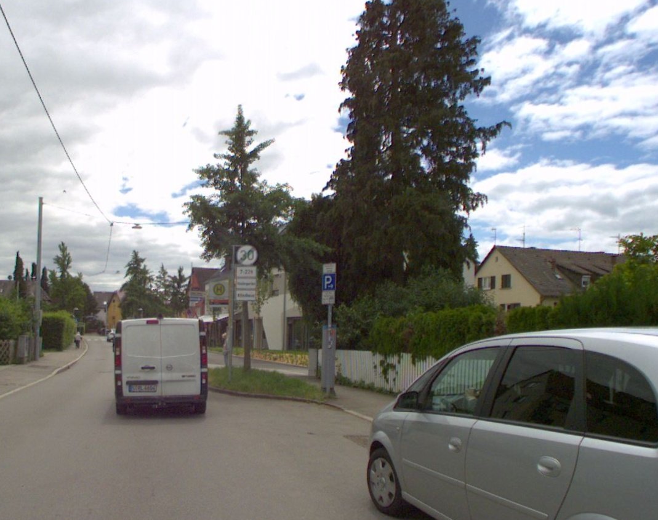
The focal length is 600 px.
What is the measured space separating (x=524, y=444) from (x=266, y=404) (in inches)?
413

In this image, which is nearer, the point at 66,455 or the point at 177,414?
the point at 66,455

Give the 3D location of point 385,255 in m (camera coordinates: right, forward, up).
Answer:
(1.61, 21.12, 0.10)

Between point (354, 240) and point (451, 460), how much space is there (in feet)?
60.0

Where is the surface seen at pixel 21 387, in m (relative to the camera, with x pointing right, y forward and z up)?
(-9.14, 16.06, -3.67)

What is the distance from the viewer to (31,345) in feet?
92.5

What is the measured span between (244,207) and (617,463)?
15468 millimetres

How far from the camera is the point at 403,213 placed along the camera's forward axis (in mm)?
21545

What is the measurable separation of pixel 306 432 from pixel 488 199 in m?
16.1

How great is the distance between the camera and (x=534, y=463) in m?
3.48

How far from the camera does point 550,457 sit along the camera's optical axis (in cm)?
338

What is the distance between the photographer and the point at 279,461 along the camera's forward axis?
7258 mm

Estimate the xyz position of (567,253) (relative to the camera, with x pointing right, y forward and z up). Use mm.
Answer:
(21956, 67629, 163)

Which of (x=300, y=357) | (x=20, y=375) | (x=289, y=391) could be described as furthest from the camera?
(x=300, y=357)

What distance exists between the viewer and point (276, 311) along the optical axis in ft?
162

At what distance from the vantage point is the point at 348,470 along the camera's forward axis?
7.03 meters

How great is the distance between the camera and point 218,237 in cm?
1750

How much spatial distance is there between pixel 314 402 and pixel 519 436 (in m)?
10.9

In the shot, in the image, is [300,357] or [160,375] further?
[300,357]

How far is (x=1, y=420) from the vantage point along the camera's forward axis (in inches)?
386

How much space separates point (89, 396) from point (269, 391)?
468cm

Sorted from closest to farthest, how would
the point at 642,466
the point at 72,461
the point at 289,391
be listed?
the point at 642,466 → the point at 72,461 → the point at 289,391

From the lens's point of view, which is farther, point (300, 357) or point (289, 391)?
point (300, 357)
